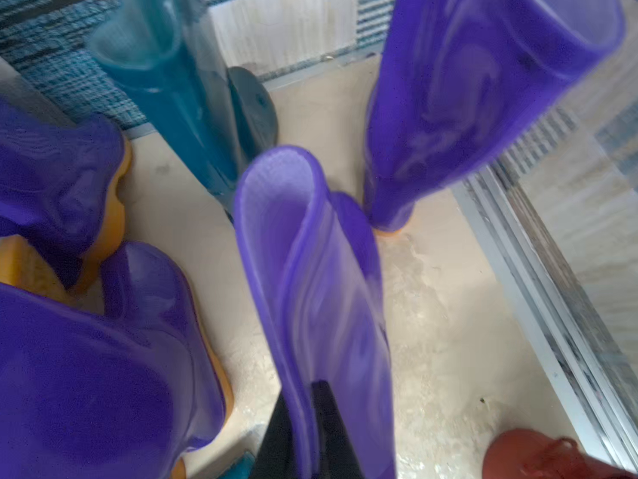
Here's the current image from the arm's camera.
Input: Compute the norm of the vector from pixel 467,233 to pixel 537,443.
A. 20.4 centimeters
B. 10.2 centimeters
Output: A. 20.4 centimeters
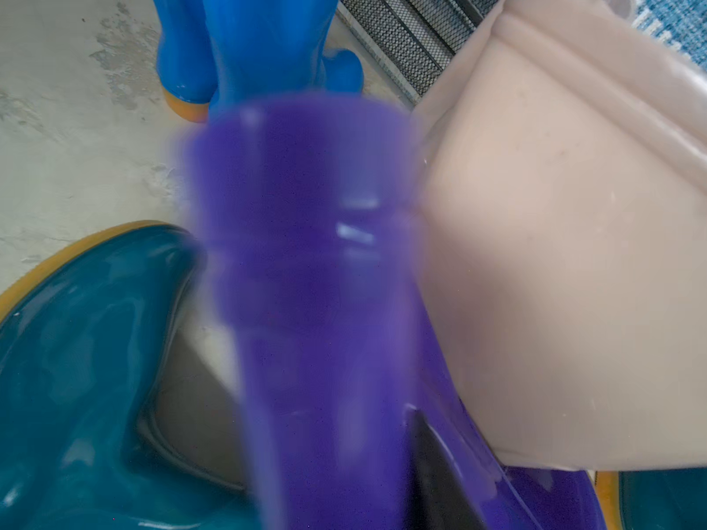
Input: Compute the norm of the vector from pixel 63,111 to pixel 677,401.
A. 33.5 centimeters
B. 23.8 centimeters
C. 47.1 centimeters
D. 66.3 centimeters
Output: C. 47.1 centimeters
